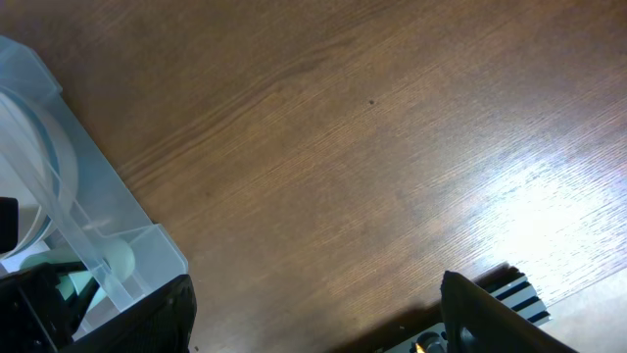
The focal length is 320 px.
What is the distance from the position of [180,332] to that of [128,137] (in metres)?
0.37

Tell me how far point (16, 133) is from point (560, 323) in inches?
23.72

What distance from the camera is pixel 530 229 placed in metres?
0.36

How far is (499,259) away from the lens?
36.3 cm

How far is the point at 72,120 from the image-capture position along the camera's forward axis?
0.39m

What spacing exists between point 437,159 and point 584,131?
0.16 m

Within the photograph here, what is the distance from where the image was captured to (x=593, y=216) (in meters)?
0.35

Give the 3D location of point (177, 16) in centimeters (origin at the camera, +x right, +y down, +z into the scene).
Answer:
(-15.6, -18.7, 37.1)

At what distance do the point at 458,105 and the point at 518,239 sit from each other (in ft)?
0.55

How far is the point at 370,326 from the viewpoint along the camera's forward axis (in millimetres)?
385

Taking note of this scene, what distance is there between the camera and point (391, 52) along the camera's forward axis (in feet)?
1.16

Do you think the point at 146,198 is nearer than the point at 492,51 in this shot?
No

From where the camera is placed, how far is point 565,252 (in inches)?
13.97

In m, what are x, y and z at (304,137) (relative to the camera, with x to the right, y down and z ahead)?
(-0.007, -0.044, 0.371)

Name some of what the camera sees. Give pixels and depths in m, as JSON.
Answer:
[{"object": "container", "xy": [119, 226], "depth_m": 0.402}]

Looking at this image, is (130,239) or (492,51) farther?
(130,239)

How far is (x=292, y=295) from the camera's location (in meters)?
0.39
